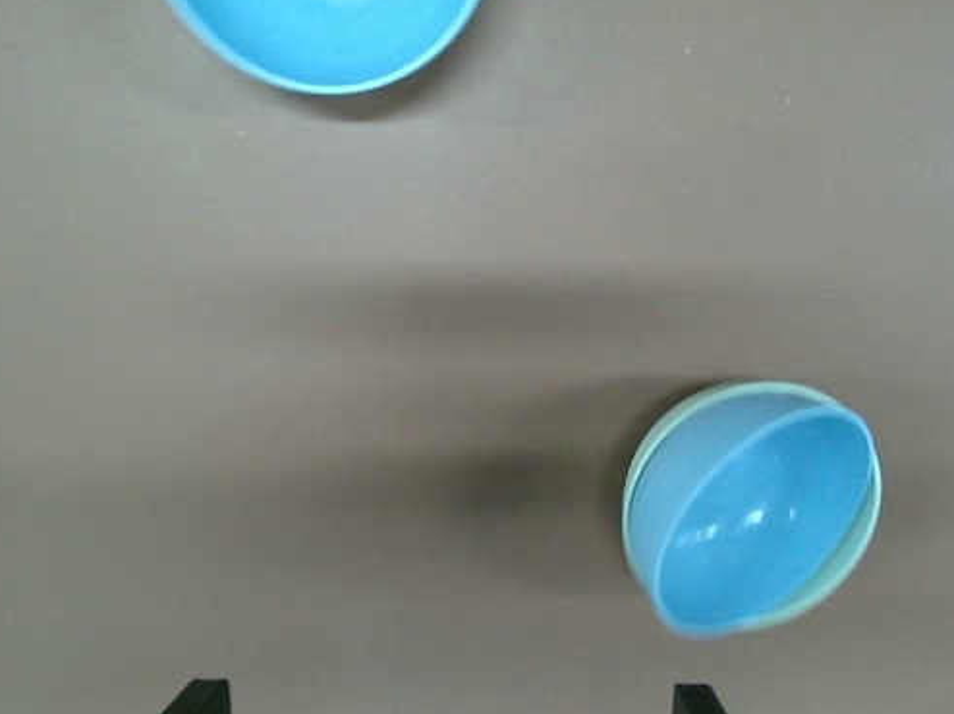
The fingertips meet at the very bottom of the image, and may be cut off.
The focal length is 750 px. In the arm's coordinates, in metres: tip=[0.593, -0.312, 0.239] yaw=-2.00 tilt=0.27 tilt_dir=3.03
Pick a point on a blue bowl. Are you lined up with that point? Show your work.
Blue bowl: pixel (309, 18)
Where the gripper would land: (441, 379)
Gap right in the image: about -0.051 m
Gap up in the image: about 0.171 m
Image right, in the arm's axes = (cos(yaw), sin(yaw)) = (cos(-2.00), sin(-2.00)) = (-0.416, -0.909)
Image up, in the arm's axes = (-sin(yaw), cos(yaw)) = (0.909, -0.416)
Move = gap right * image right + gap up * image up = -0.051 * (-0.416, -0.909) + 0.171 * (0.909, -0.416) = (0.177, -0.025) m
Target = tip + move = (0.593, -0.312) + (0.177, -0.025) = (0.770, -0.337) m
Length of the move = sqrt(0.177^2 + (-0.025)^2) = 0.179 m
Lined up (within 0.02 m)? 0.179 >= 0.02, so no
